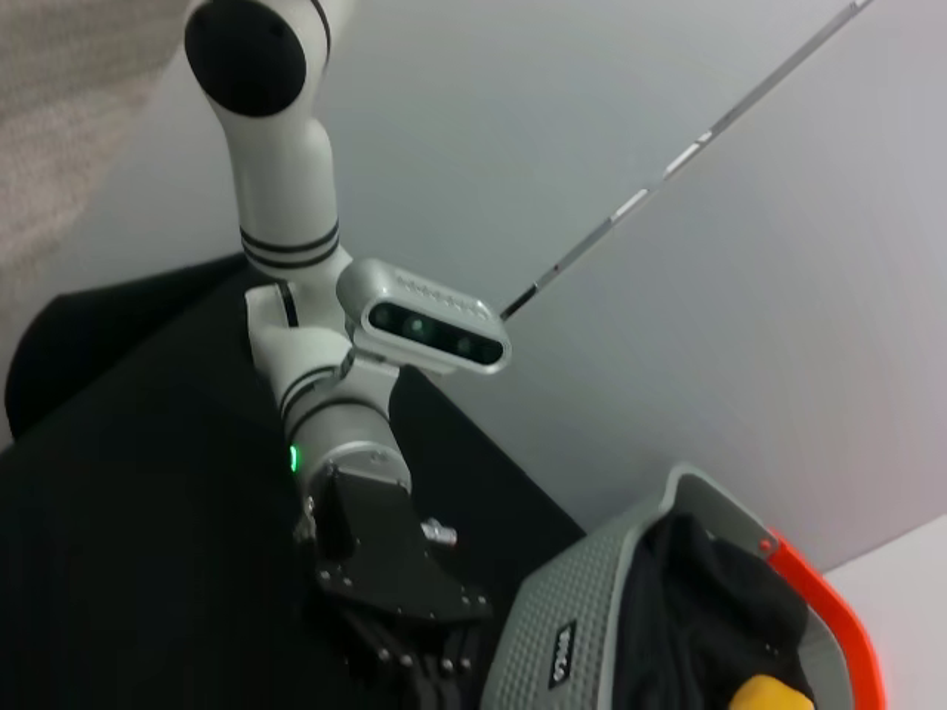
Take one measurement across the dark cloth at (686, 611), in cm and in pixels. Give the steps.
Physical span ≈ 13.6 cm
Edges: (620, 611), (807, 611)
Span in the image = 807 - 620 = 187 px
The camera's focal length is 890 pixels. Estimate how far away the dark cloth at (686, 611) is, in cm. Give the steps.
Depth = focal length · physical span / span in the image = 890 · 13.6 / 187 = 64.7 cm
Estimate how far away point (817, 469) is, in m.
0.81
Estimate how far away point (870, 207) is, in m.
0.68
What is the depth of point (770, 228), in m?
0.71
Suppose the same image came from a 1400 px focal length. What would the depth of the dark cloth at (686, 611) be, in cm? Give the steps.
Depth = focal length · physical span / span in the image = 1400 · 13.6 / 187 = 101.8 cm
